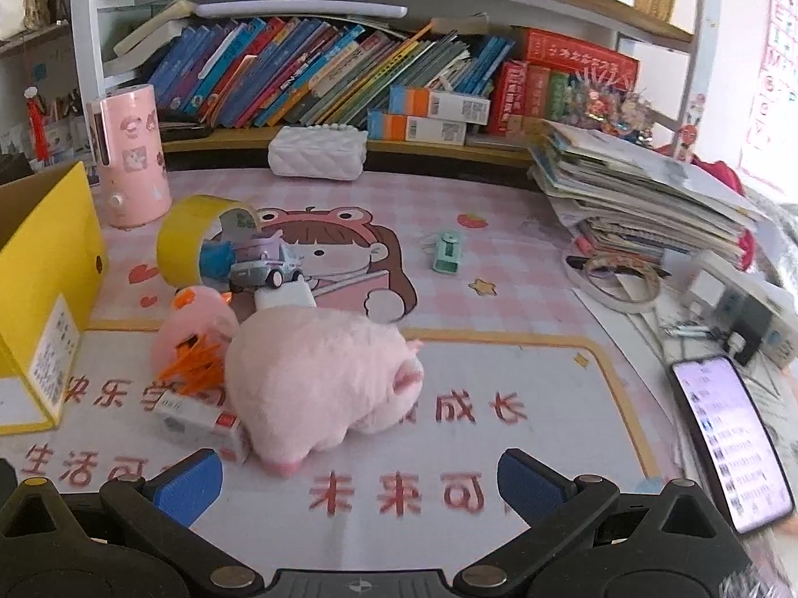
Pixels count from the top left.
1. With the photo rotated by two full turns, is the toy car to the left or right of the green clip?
left
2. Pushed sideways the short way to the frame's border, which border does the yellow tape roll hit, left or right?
left
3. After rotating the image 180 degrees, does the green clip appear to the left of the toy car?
yes
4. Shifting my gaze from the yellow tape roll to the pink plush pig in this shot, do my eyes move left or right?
right
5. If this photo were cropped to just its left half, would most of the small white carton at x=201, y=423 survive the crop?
yes
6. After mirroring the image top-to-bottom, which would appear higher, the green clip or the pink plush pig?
the pink plush pig
